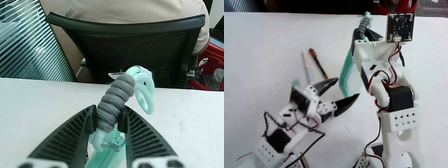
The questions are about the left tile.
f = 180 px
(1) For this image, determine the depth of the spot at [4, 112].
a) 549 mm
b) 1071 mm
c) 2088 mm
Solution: a
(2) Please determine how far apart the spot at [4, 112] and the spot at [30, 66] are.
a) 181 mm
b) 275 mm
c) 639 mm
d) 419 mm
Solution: c
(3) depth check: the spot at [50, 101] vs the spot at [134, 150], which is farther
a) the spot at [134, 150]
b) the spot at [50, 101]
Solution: b
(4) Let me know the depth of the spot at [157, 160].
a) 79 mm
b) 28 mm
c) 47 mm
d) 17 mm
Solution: a
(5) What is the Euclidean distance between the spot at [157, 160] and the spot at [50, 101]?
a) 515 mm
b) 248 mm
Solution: a
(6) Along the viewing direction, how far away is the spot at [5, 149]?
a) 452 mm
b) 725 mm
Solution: a
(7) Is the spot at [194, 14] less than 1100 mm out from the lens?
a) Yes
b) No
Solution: a
